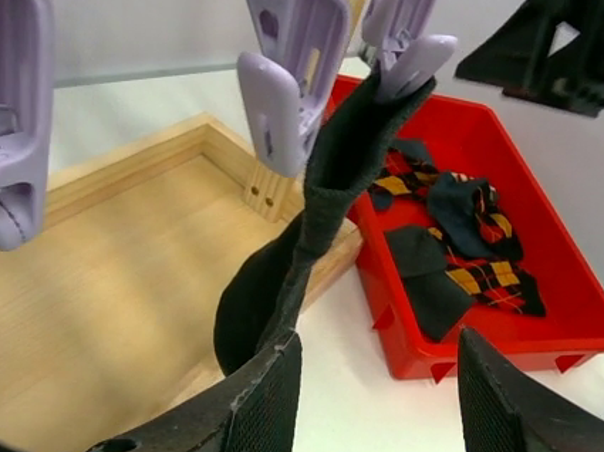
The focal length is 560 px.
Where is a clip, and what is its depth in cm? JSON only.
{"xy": [302, 23], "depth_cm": 13.7}
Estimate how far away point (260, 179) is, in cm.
59.8
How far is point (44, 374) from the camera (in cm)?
42.6
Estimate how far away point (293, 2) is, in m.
0.13
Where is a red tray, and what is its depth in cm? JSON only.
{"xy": [462, 132], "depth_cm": 87.0}
